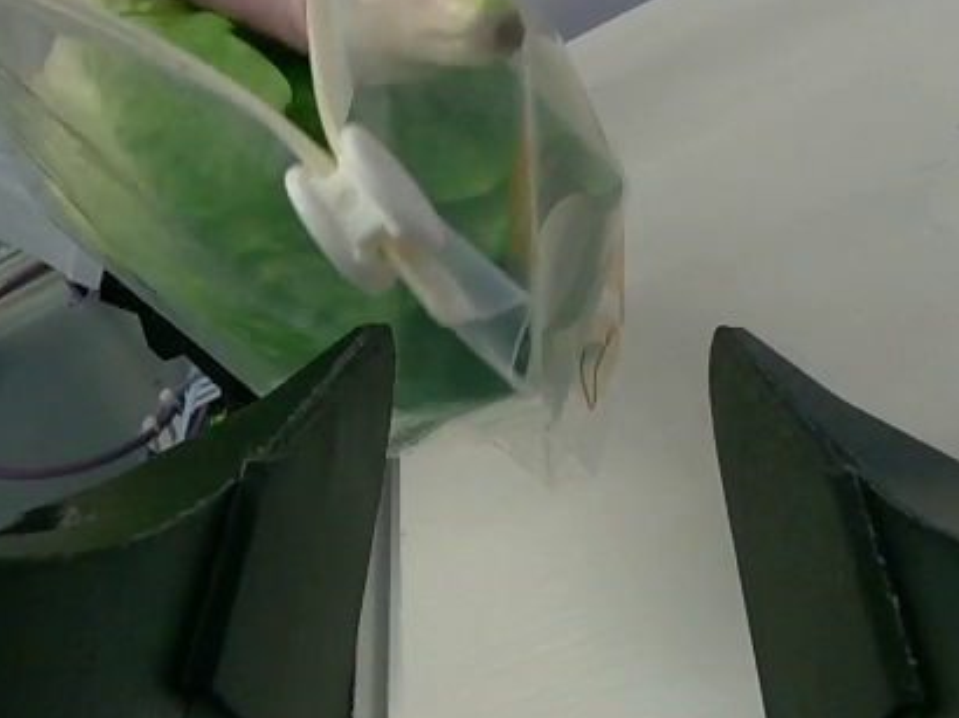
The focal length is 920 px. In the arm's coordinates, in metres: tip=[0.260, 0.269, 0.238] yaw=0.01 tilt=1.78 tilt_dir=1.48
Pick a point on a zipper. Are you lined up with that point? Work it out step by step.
Zipper: at (359, 216)
Where the gripper would land, going straight down: below the image
Gap right in the image ~ -0.022 m
Gap up in the image ~ 0.014 m
Image right, in the arm's axes = (cos(yaw), sin(yaw)) = (cos(0.01), sin(0.01)) = (1.000, 0.010)
Image up, in the arm's axes = (-sin(yaw), cos(yaw)) = (-0.010, 1.000)
Move = gap right * image right + gap up * image up = -0.022 * (1.000, 0.010) + 0.014 * (-0.010, 1.000) = (-0.022, 0.014) m
Target = tip + move = (0.260, 0.269) + (-0.022, 0.014) = (0.238, 0.283) m
Length of the move = sqrt((-0.022)**2 + 0.014**2) = 0.026 m
Lined up (within 0.02 m)? 0.026 >= 0.02, so no
